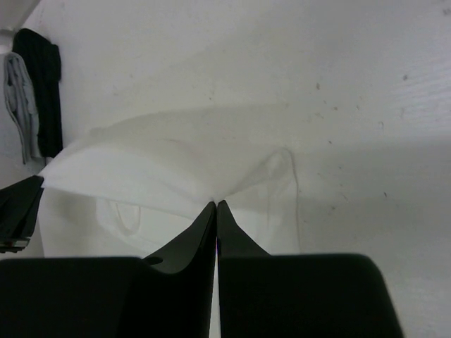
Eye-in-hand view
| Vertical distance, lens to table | 20 cm. |
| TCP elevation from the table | 9 cm. |
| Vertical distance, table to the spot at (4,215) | 12 cm. |
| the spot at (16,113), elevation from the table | 6 cm. |
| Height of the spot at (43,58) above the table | 2 cm. |
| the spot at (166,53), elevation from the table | 0 cm. |
